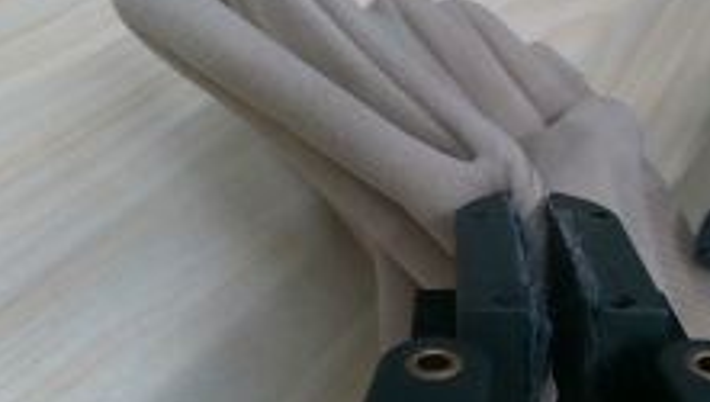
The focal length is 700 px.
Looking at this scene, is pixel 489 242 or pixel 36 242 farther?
pixel 36 242

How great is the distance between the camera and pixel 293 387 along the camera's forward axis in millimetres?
164

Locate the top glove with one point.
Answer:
(428,98)

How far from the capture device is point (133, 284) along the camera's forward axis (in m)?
0.172

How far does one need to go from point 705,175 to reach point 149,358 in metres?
0.172

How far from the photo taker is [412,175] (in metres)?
0.124

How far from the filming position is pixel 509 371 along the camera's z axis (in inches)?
3.05

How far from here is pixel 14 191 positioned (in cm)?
18.1

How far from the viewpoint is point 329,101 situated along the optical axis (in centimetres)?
12.9

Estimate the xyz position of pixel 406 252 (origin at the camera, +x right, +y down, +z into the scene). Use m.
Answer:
(0.011, 0.011, 0.143)

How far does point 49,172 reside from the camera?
185 millimetres

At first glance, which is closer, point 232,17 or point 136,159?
point 232,17

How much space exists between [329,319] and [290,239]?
24 millimetres

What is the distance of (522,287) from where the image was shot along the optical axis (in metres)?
0.082

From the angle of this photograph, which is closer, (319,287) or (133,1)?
(133,1)

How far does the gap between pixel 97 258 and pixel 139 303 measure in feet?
0.050

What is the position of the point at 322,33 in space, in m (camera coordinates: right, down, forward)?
(-0.006, -0.032, 0.138)
